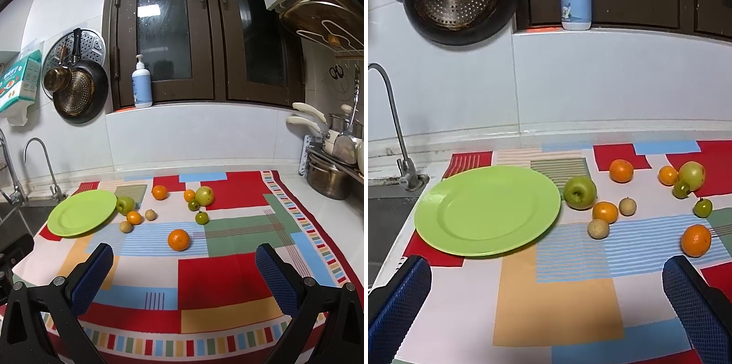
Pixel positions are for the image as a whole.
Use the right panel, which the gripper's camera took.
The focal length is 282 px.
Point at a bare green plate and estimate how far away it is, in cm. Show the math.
Location: (488, 217)
Opposite edges: (414, 225), (561, 197)
Apparent size = √((561 − 414)² + (225 − 197)²) = 150 px
Real size ≈ 21.8 cm
Depth = focal length × real size ÷ apparent size = 282 × 21.8 ÷ 150 = 41.0 cm
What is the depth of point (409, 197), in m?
0.50
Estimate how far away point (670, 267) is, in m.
0.10
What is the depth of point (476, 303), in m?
0.28
